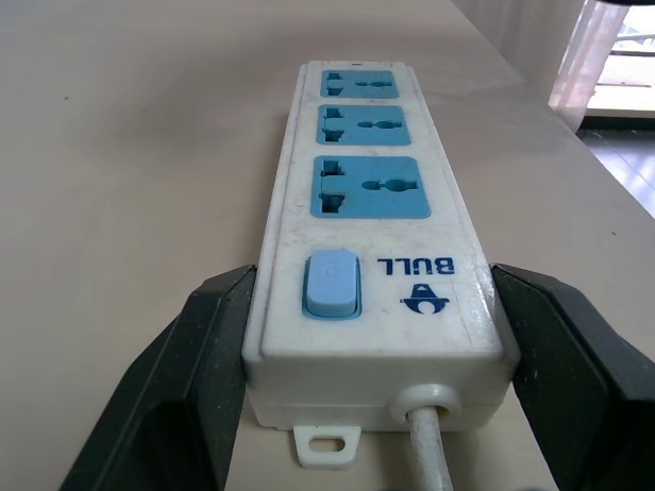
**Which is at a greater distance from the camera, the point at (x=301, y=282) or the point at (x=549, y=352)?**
The point at (x=301, y=282).

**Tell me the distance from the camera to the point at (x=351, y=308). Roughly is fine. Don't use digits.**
Nine centimetres.

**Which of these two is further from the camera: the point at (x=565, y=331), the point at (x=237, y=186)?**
The point at (x=237, y=186).

